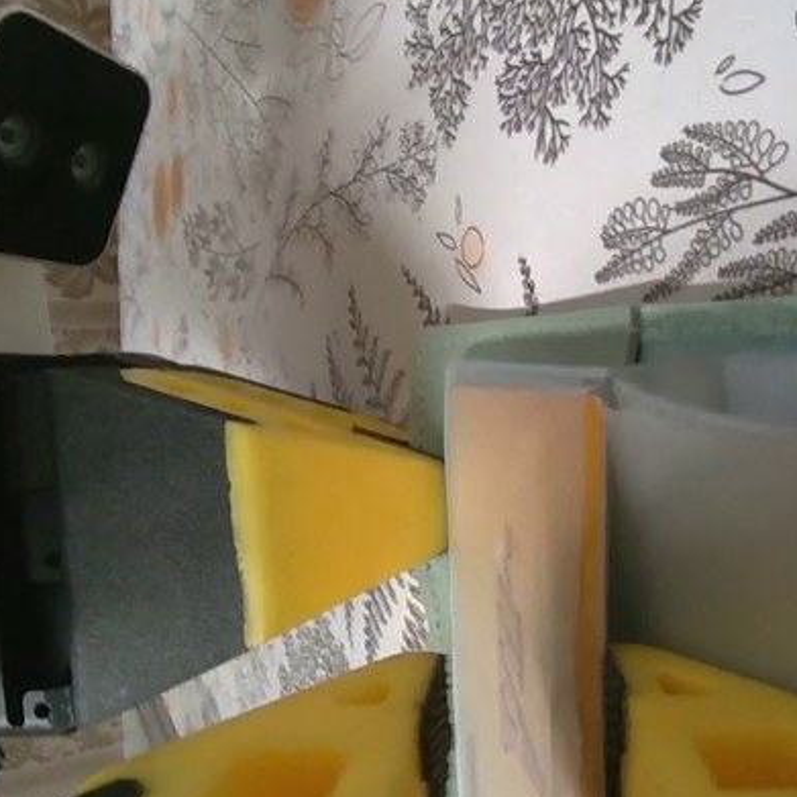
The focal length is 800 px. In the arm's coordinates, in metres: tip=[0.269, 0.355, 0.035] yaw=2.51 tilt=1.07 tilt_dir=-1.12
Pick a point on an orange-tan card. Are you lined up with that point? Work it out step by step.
Orange-tan card: at (520, 547)
Going straight down, the gripper lands at: (568, 674)
Error right in the image ≈ -0.013 m
Error up in the image ≈ 0.013 m
Image right, in the arm's axes = (cos(yaw), sin(yaw)) = (cos(2.51), sin(2.51)) = (-0.807, 0.590)
Image up, in the arm's axes = (-sin(yaw), cos(yaw)) = (-0.590, -0.807)
Move = error right × image right + error up × image up = -0.013 × (-0.807, 0.590) + 0.013 × (-0.590, -0.807) = (0.003, -0.018) m
Target = tip + move = (0.269, 0.355) + (0.003, -0.018) = (0.272, 0.337) m
Distance to move = √(0.003² + (-0.018)²) = 0.018 m
Lined up (within 0.02 m)? 0.018 < 0.02, so yes
